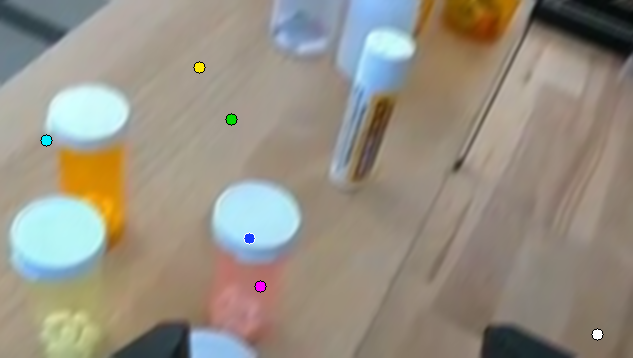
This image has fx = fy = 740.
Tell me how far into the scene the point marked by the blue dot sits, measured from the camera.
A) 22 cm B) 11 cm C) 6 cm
A)
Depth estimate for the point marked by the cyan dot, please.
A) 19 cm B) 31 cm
B)
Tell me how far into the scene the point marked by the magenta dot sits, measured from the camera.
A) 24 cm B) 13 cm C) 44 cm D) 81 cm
A)
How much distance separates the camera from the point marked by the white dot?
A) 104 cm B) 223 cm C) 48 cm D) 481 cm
C)
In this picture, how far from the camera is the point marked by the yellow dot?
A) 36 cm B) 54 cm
A)
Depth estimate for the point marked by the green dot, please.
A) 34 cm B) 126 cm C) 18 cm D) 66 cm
A)
